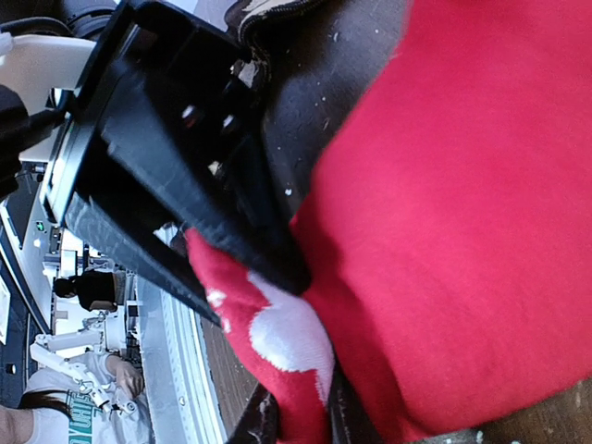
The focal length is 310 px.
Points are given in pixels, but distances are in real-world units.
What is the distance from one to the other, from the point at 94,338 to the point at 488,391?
1.146 meters

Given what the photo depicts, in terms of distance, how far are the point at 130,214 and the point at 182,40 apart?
66 millimetres

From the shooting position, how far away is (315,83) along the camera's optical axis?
0.399 ft

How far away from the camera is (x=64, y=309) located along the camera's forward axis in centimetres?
218.4

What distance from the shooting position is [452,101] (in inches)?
2.61

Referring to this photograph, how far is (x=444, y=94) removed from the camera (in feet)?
0.223

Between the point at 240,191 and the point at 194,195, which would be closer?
the point at 194,195

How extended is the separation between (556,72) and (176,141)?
92 millimetres

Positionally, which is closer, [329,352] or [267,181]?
[329,352]

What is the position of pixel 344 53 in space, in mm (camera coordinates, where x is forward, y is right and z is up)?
(107, 17, 63)

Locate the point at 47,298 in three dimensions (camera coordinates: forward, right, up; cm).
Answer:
(263.5, -280.9, -87.4)

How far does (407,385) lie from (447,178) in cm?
5.1

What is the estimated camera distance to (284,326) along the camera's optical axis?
3.13 inches

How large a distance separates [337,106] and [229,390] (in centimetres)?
17.6

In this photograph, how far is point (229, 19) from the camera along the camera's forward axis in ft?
0.584

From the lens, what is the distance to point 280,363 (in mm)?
74

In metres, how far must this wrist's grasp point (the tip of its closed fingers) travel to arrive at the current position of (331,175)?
0.070

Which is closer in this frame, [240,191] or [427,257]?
[427,257]

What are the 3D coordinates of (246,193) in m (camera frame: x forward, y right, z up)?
(0.113, -0.020, 0.009)

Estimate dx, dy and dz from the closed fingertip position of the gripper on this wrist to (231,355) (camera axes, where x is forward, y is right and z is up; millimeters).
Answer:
(84, -43, -28)

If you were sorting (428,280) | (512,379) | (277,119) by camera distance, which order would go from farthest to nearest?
1. (277,119)
2. (428,280)
3. (512,379)

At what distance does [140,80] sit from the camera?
72mm

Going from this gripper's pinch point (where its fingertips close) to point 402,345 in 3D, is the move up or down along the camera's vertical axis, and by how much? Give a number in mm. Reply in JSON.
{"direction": "up", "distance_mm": 23}

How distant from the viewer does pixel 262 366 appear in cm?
7.6

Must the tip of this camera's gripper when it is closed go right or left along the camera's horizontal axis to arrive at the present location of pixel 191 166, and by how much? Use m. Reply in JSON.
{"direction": "left", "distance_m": 0.030}

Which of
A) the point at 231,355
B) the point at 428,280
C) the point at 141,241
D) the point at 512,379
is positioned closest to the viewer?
the point at 512,379
